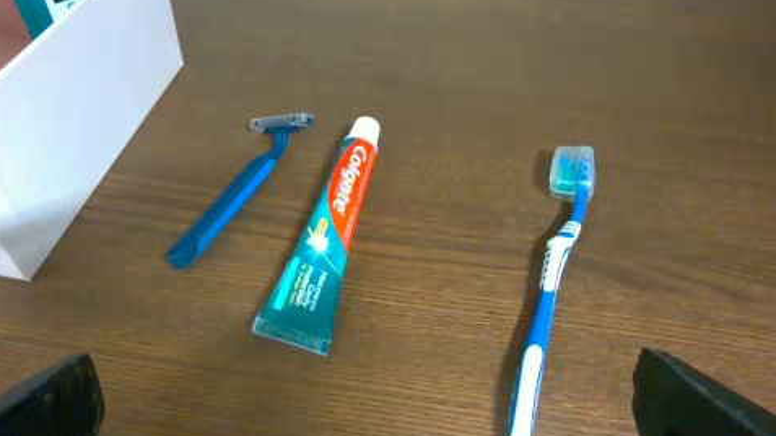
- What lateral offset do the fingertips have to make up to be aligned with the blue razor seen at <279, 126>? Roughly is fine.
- left 2 in
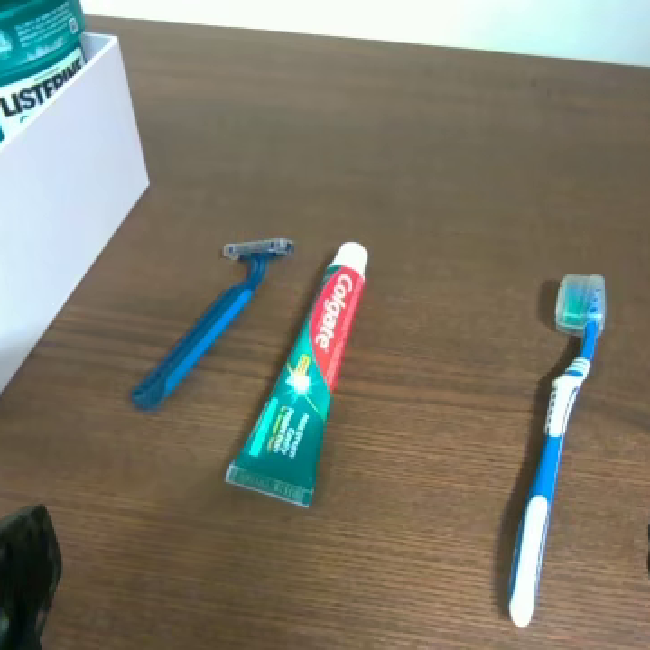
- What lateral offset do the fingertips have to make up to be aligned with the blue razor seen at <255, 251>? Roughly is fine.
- left 2 in
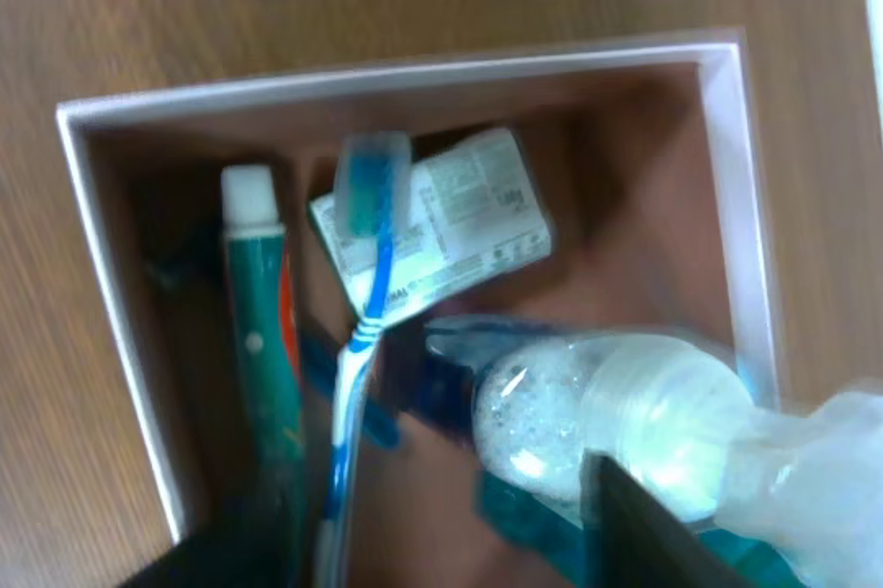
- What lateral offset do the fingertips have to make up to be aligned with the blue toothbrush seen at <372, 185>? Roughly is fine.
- left 1 in
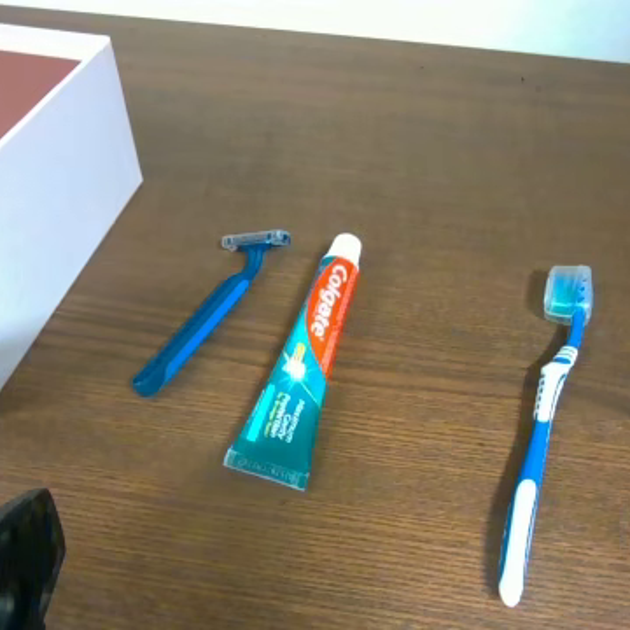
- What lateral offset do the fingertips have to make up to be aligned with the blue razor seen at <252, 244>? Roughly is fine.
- left 2 in
